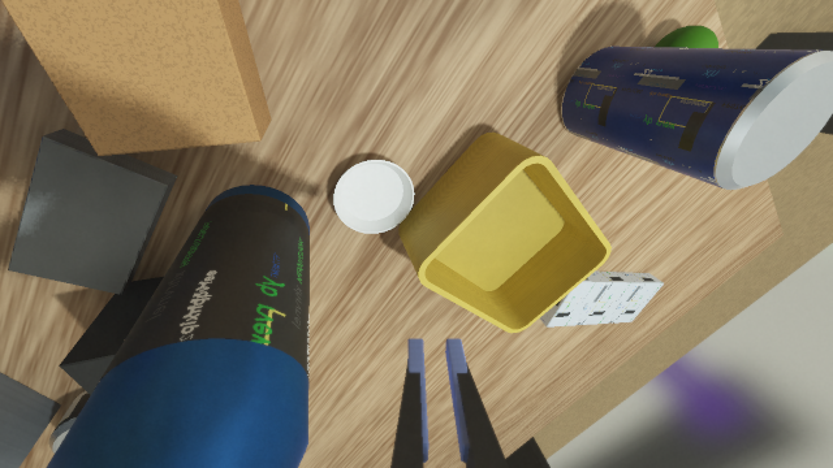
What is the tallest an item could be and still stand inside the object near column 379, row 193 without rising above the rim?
1.0cm
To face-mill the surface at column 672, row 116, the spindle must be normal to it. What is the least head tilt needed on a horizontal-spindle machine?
0 deg
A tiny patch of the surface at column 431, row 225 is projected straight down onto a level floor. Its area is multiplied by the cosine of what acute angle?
90 deg
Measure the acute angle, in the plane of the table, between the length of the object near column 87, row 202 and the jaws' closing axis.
53 deg
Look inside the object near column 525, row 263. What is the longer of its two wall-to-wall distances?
14.5cm
